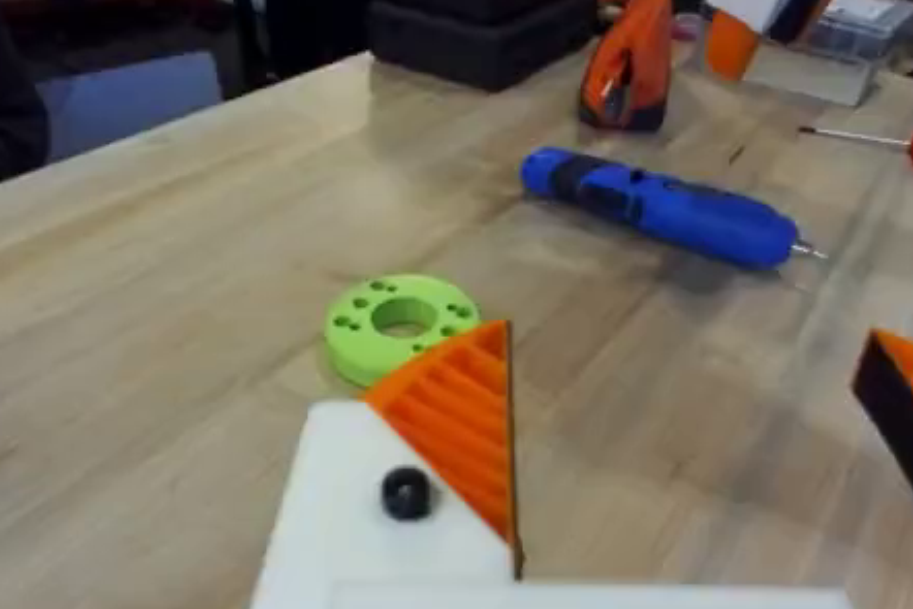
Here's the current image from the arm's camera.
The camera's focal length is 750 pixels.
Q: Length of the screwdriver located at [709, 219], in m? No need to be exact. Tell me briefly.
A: Based on the photo, the length of the screwdriver located at [709, 219] is estimated at 0.23m.
